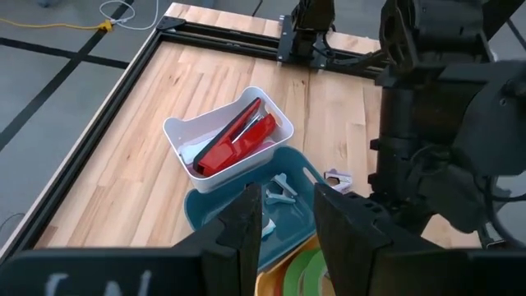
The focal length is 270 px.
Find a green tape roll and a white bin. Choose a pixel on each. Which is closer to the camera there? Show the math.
Green tape roll: at (292, 280), depth ≈ 34.6 cm
White bin: at (194, 131), depth ≈ 49.4 cm
Comparison: 34.6 < 49.4
Closer to the camera: green tape roll
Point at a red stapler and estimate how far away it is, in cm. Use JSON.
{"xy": [243, 134], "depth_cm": 46.4}
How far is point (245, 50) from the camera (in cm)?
68.9
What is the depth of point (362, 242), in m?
0.06
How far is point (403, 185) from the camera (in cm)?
25.7
